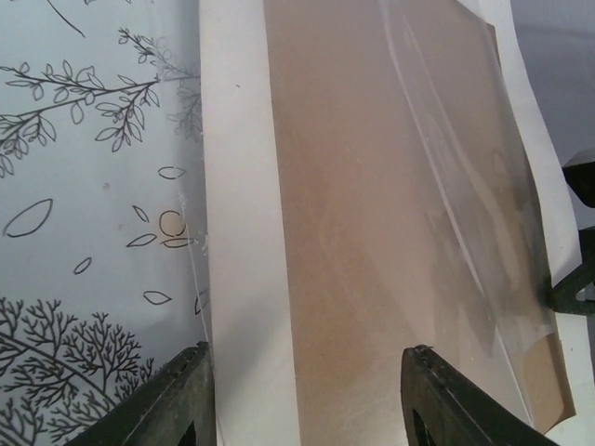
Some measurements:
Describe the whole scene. A flat brown panel with pale borders lies at an angle, with clear, shiny film over part of it. To its left is a light surface decorated with dark line drawings of branches and leaves. Dark gripper parts show along the bottom and at the right edge.
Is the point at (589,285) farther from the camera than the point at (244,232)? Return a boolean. True
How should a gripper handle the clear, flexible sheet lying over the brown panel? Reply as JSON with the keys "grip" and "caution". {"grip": "pinch gently at a free edge", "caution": "move slowly so the thin sheet does not crease or tear"}
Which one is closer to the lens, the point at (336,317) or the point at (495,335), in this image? The point at (336,317).
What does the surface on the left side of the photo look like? It is a pale, greyish-white surface printed with dark outlines of leaves and branches.
